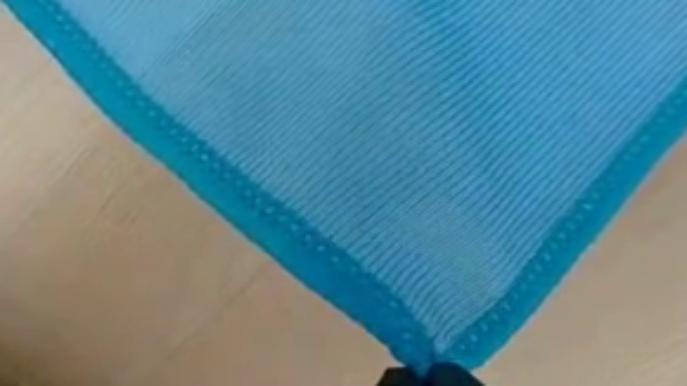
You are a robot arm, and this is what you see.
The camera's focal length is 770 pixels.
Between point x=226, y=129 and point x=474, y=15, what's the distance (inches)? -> My estimate is 2.0 inches.
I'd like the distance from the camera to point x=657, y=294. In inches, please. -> Close to 6.7 inches.
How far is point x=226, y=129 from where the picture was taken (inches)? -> It's roughly 5.8 inches from the lens.
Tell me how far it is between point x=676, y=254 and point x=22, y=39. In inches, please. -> Around 5.6 inches.
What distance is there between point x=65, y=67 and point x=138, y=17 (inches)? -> Roughly 0.7 inches in a straight line.
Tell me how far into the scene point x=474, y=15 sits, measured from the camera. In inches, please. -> 5.5 inches from the camera.
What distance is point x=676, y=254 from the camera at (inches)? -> The depth is 6.6 inches.
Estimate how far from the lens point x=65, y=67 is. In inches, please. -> 5.8 inches.
